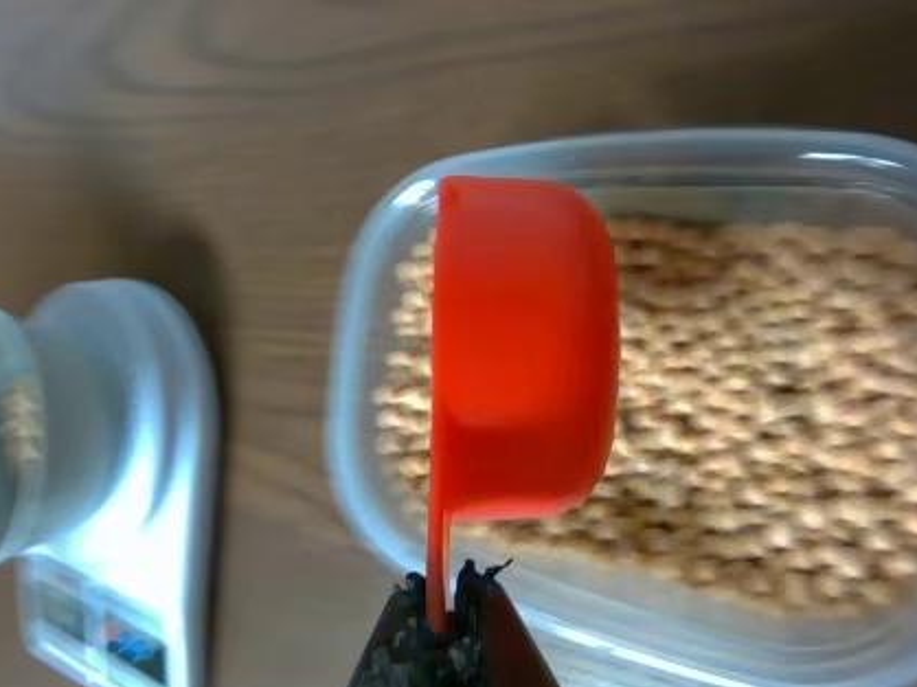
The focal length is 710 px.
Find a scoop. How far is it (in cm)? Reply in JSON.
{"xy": [525, 336], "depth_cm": 10.6}
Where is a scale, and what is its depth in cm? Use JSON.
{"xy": [86, 505], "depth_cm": 32.6}
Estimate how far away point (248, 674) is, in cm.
33.9
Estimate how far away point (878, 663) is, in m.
0.13
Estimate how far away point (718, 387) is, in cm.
18.1
